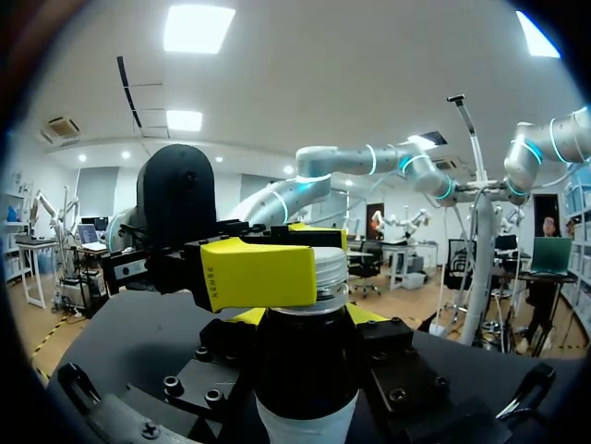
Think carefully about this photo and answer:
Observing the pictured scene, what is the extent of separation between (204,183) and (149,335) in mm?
351

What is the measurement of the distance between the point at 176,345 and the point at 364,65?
2035mm

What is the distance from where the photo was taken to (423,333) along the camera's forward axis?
0.33 m

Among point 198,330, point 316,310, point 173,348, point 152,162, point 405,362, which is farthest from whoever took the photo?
point 198,330

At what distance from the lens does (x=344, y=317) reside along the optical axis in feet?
0.29

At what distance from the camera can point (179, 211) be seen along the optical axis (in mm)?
140

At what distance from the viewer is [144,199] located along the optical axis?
0.403 ft

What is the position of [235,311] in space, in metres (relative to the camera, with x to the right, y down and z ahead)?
(-0.169, 0.210, 0.449)

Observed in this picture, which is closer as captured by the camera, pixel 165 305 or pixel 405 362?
pixel 405 362

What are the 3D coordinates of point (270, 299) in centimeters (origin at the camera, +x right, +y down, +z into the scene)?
(-1.4, 3.0, 7.9)

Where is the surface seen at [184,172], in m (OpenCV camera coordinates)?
(-0.101, -0.048, 0.142)

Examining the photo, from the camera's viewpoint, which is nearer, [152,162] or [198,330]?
[152,162]

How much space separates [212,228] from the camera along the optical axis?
0.550ft

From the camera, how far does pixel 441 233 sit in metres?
4.46

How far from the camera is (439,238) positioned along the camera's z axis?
4.51 m

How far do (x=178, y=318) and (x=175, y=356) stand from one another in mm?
166

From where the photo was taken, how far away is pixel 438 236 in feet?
14.86

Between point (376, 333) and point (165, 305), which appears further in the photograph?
point (165, 305)

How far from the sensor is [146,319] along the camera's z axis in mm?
311

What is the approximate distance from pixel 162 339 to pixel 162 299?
0.24m

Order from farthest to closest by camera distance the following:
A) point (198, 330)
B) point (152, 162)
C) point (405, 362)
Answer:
point (198, 330) > point (152, 162) > point (405, 362)

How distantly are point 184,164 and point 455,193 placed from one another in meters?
0.99

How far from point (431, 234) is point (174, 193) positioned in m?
5.88
